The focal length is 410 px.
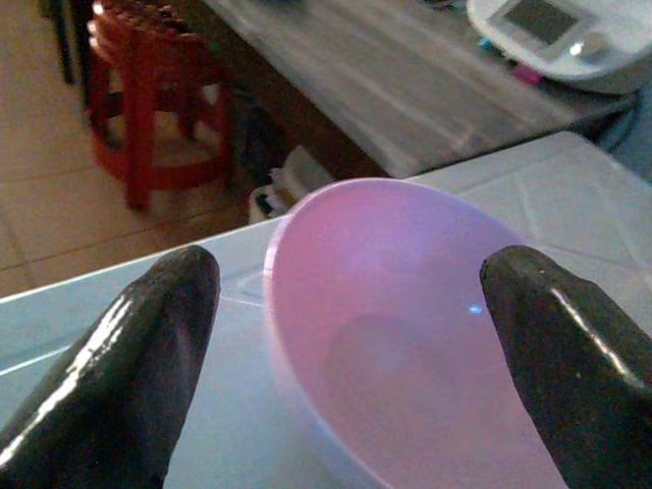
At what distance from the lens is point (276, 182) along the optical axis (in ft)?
3.102

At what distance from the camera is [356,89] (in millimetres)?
389

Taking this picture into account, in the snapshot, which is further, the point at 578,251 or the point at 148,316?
the point at 578,251

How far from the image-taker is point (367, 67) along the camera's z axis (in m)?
0.433

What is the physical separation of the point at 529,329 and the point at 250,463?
109mm

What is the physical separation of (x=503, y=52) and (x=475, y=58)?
6.2 centimetres

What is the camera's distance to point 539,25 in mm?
567

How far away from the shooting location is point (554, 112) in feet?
1.726

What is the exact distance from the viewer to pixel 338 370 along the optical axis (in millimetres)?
178

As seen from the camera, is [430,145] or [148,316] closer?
[148,316]

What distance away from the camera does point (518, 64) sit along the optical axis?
606 mm

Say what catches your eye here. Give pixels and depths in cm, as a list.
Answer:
- bowl (408, 337): 20.3 cm

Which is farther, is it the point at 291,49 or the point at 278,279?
the point at 291,49

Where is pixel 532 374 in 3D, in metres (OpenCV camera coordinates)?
(0.041, 0.026, 0.079)

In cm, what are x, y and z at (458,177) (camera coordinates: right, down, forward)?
(11.4, -5.2, 34.5)

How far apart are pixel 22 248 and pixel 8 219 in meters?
0.103

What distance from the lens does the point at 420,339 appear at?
7.97 inches

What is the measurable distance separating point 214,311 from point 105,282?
0.340 feet
